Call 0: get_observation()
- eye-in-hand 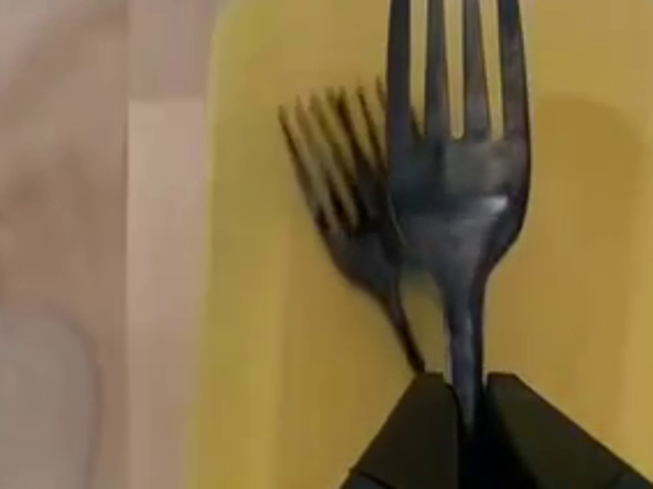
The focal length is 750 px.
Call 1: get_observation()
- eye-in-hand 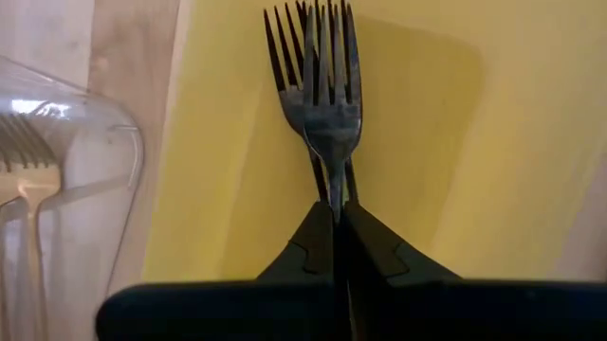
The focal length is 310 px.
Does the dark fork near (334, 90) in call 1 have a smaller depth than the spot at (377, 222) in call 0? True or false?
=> true
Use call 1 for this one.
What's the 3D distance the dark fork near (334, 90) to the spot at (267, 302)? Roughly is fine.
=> approx. 97 millimetres
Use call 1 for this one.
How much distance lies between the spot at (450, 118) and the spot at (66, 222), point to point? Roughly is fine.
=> approx. 227 millimetres
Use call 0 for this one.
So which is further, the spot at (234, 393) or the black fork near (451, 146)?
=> the spot at (234, 393)
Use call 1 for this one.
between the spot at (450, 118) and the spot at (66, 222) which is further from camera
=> the spot at (66, 222)
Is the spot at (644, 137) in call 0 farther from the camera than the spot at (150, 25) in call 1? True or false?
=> true
